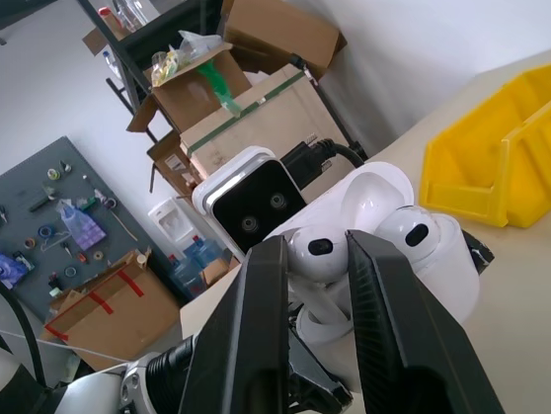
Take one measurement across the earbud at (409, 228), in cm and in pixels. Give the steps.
Physical size ≈ 1.6 cm
Edge pixels: (391, 214), (434, 249)
Size in pixels = sqrt((434 - 391)^2 + (249 - 214)^2) = 55 px
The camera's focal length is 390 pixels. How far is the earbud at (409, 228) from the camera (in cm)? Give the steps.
Depth = focal length * physical size / size in pixels = 390 * 1.6 / 55 = 11.3 cm
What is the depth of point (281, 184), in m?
0.19
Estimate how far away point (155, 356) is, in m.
0.28
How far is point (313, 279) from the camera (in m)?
0.10
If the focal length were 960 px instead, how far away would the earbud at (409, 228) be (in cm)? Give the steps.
Depth = focal length * physical size / size in pixels = 960 * 1.6 / 55 = 27.9 cm
